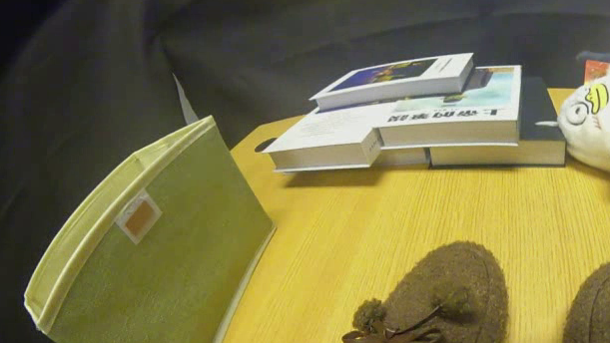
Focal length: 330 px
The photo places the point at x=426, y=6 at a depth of 58.4 cm.
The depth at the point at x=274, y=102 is 89.4 cm.
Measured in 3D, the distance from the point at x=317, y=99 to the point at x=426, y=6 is 34.8 cm.
